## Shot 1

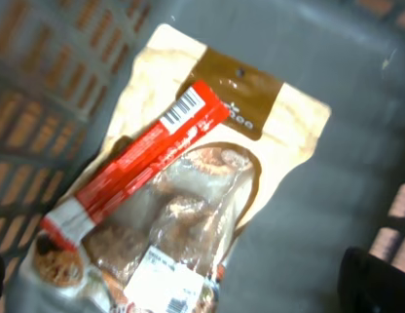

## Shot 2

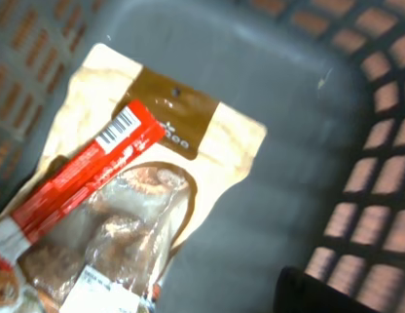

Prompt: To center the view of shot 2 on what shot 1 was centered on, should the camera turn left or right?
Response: left

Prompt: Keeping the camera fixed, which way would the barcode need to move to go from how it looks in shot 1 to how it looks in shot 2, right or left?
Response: left

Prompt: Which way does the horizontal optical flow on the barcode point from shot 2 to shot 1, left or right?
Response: right

